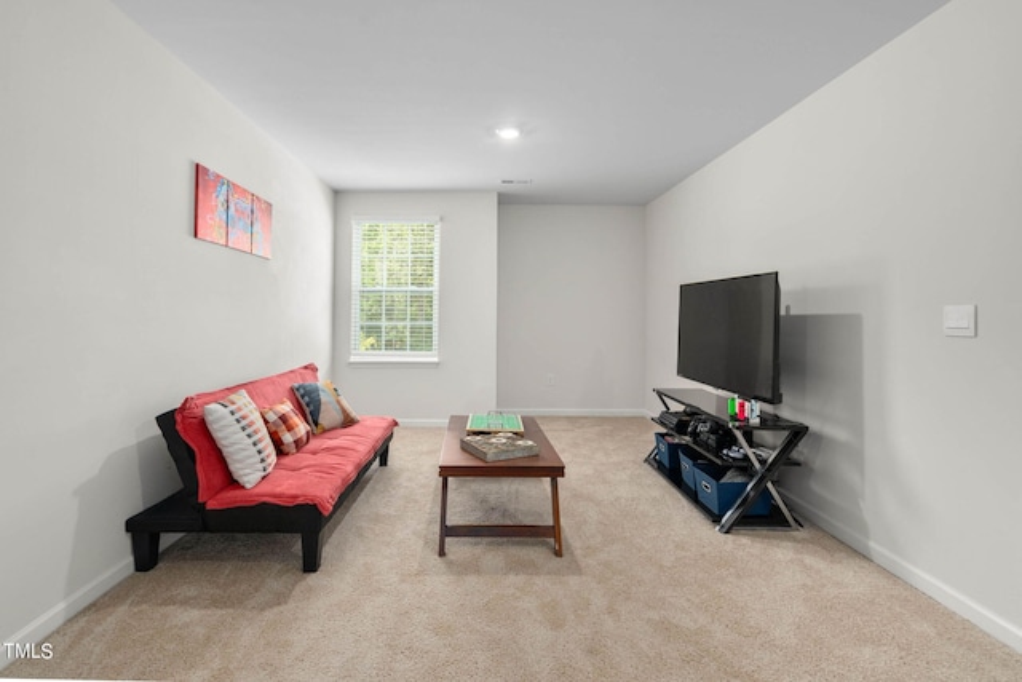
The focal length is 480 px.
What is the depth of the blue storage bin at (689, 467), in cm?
324.2
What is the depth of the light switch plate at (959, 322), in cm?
197.2
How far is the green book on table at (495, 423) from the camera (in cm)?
306.2
